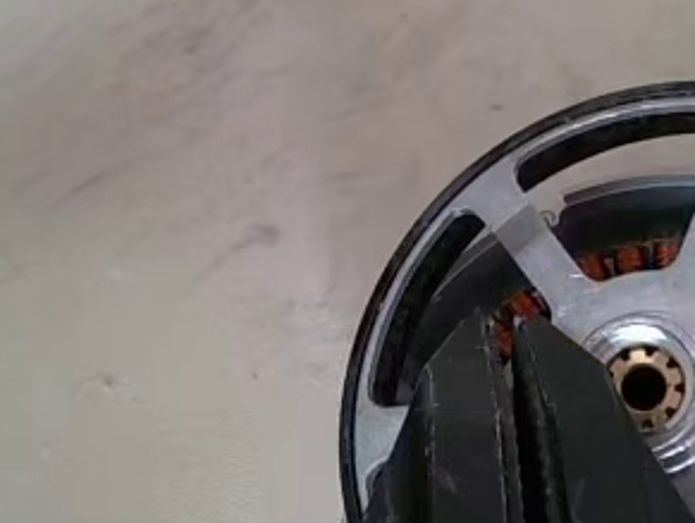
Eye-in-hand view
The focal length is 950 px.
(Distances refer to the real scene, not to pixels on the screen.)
est. distance the spot at pixel (481,187) to the spot at pixel (507,56) - 9 cm.
the spot at pixel (261,519)/the spot at pixel (538,407) closer to camera - The spot at pixel (538,407).
true distance the spot at pixel (216,132) to the spot at pixel (10,29) - 10 cm.
